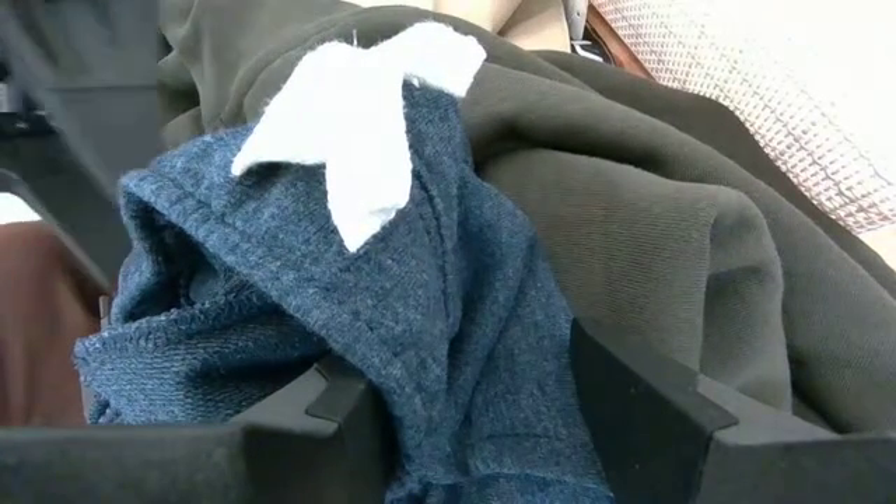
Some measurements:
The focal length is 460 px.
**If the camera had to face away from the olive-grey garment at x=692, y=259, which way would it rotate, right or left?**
left

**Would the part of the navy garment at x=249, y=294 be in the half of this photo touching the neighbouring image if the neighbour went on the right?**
no

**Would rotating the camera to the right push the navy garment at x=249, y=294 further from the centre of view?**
yes

